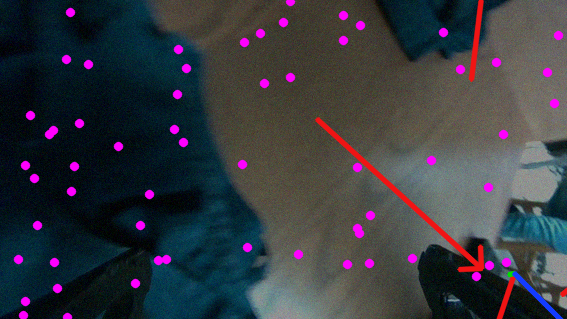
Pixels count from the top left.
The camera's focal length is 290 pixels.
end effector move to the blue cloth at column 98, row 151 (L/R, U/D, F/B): 0.098m left, 0.010m up and 0.066m forward
